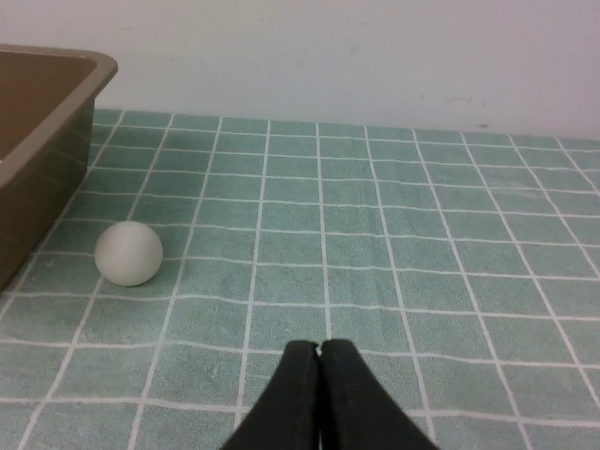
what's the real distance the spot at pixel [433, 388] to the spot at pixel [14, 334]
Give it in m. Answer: 0.235 m.
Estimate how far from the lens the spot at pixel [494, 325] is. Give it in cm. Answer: 35.5 cm.
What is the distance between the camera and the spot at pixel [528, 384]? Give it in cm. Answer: 31.6 cm.
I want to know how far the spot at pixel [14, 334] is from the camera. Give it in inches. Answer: 12.8 in.
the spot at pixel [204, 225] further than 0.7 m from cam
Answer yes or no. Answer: No.
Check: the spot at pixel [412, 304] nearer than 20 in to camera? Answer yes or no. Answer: Yes.
